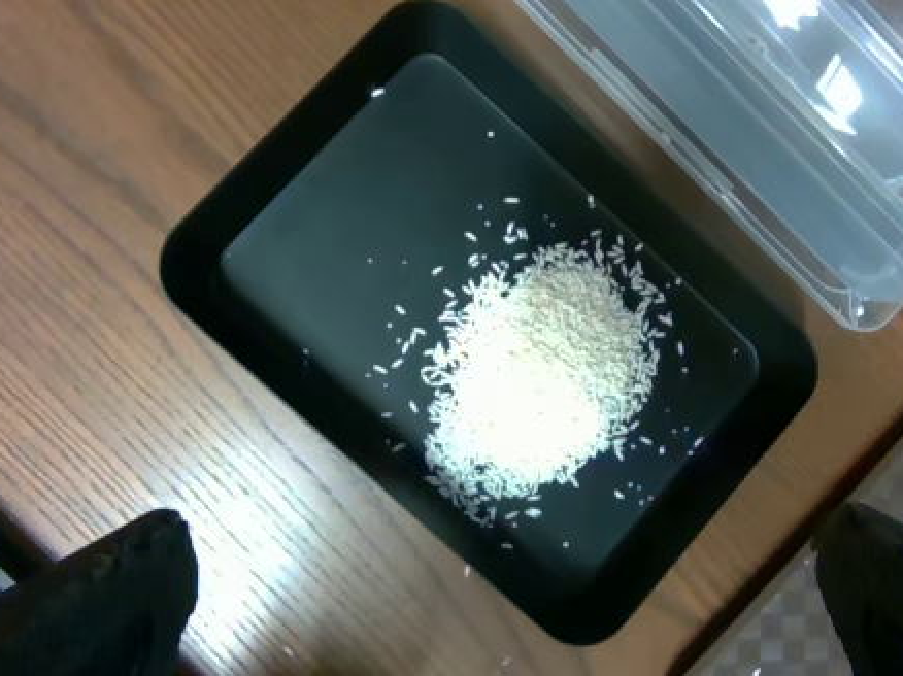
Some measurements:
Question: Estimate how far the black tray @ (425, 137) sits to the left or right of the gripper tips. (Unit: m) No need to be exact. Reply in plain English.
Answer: 0.04 meters to the left to line up with the black tray.

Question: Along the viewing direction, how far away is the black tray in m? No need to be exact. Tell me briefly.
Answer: Close to 0.35 meters.

